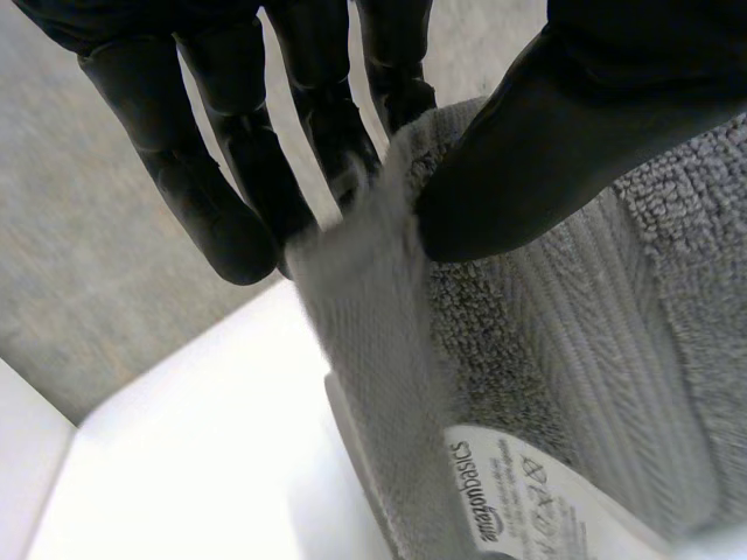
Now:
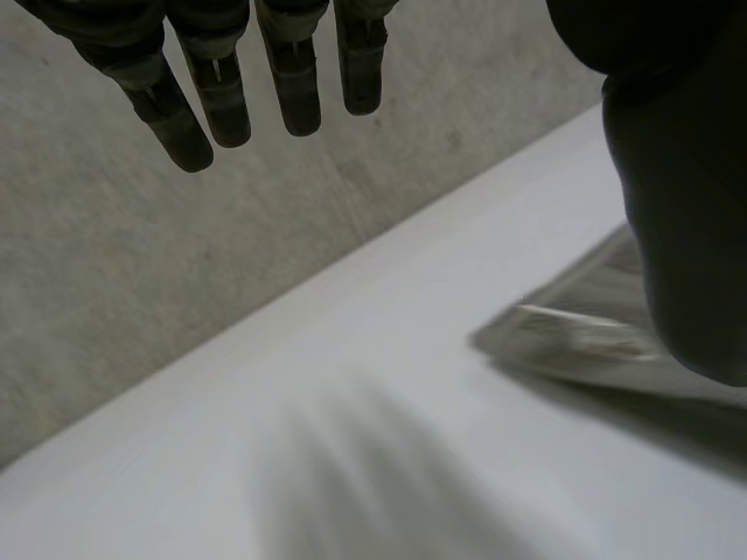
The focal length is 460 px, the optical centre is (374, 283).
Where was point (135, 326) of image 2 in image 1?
[194, 281]
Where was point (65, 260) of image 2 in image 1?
[128, 223]
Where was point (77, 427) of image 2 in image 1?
[150, 374]
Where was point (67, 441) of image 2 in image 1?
[144, 386]
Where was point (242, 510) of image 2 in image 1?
[328, 428]
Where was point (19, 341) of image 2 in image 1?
[93, 298]
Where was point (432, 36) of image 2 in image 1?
out of view
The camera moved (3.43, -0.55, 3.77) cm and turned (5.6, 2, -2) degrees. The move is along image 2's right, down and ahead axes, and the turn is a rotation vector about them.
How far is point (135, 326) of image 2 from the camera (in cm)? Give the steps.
Same point in image 1: (194, 281)
Lens distortion: small
With the camera's turn undone = (194, 281) rotated by (-5.6, -2, 2) degrees = (174, 320)
Shift in x = 174 - 135 = 39 px
Pixels from centre = 174 - 374 = -200 px
Depth = (focal length × move right - pixels from centre × move ahead) / shift = (460 × 3.43 - (-200) × 3.77) / 39 = (1577.8 - (-754)) / 39 = 2331.8 / 39 = 59.8 cm
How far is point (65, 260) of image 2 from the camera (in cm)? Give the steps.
Same point in image 1: (128, 223)
Lens distortion: small
With the camera's turn undone = (128, 223) rotated by (-5.6, -2, 2) degrees = (111, 259)
Shift in x = 111 - 65 = 46 px
Pixels from centre = 111 - 374 = -263 px
Depth = (focal length × move right - pixels from centre × move ahead) / shift = (460 × 3.43 - (-263) × 3.77) / 46 = (1577.8 - (-991.51)) / 46 = 2569.31 / 46 = 55.9 cm
